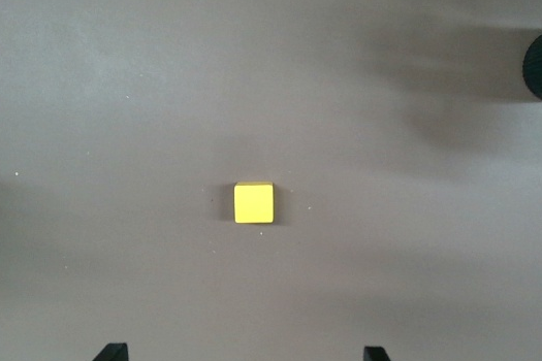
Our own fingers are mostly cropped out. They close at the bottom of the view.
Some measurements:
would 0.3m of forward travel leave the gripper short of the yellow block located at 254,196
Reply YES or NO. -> YES
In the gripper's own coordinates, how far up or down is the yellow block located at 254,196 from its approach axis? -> up by 0.037m
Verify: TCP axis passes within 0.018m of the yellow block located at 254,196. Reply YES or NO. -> NO
